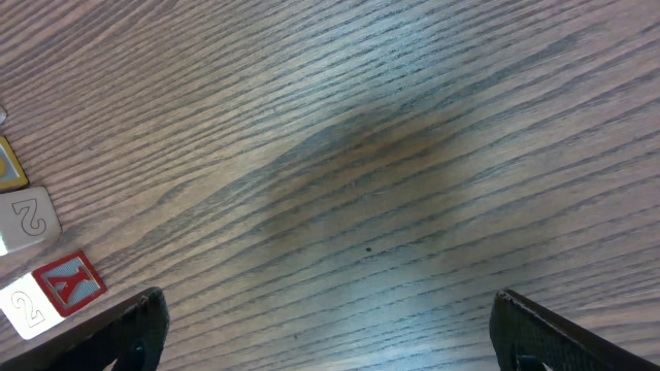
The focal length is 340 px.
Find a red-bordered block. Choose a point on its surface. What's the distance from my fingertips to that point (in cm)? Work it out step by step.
Where the fingertips would meet: pixel (326, 306), depth ≈ 9.5 cm
Red-bordered block: pixel (67, 278), depth ≈ 18.1 cm
Ahead = object depth − fingertip depth = 18.1 − 9.5 = 8.6 cm
Right of the fingertips ≈ -14.2 cm
Down from the fingertips ≈ 1.7 cm
Straight-line distance = √(ahead² + right² + down²) = √(8.6² + (-14.2)² + 1.7²) = 16.7 cm
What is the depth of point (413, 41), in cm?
14.5
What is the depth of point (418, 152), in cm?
15.3
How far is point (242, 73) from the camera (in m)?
0.16
